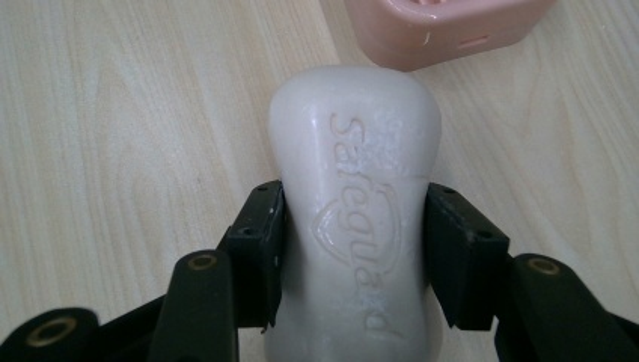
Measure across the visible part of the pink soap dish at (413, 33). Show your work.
Actual span ≈ 7.6 cm
Edges: (356, 35), (525, 35)
Span in pixels = 525 - 356 = 169 px
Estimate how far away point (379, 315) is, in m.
0.071
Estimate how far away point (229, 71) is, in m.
0.145
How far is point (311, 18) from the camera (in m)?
0.150
